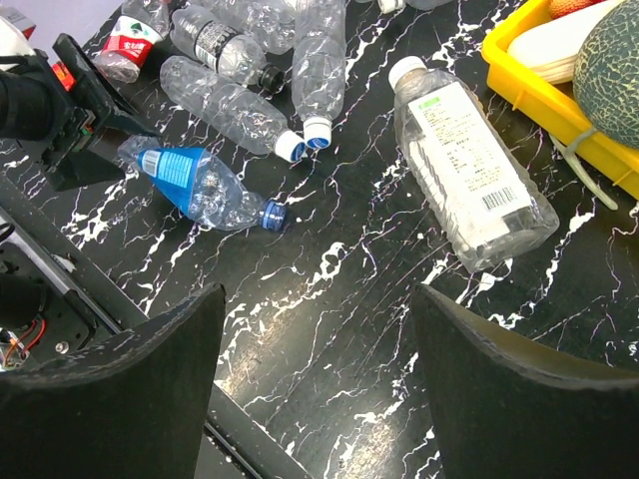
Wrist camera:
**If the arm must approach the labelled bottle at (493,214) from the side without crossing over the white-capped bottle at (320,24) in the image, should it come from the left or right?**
Right.

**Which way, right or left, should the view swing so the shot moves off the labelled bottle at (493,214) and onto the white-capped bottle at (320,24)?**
Left.

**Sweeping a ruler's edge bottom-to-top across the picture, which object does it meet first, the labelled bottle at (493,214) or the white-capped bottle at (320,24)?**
The labelled bottle.

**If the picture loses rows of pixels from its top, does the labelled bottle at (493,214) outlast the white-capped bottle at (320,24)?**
Yes.

